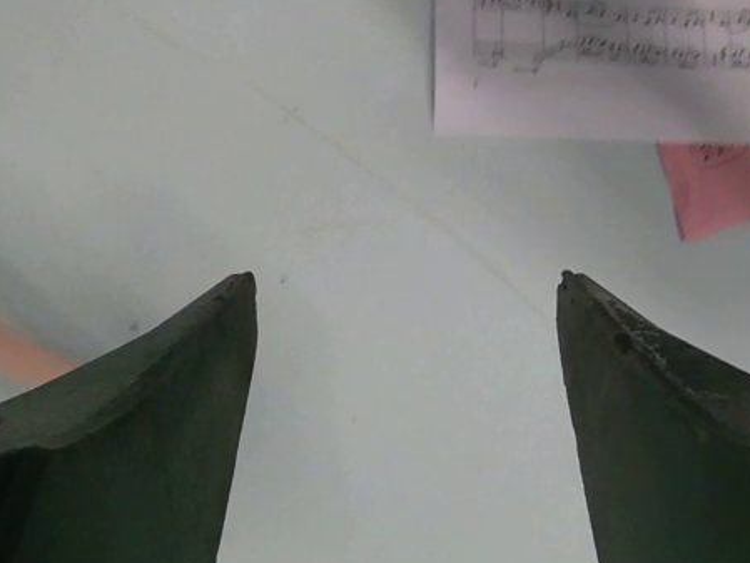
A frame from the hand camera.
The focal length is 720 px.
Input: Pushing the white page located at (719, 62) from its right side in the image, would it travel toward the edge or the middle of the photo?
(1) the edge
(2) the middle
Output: (2)
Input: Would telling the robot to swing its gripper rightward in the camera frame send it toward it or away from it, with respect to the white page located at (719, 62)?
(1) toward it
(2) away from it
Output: (1)
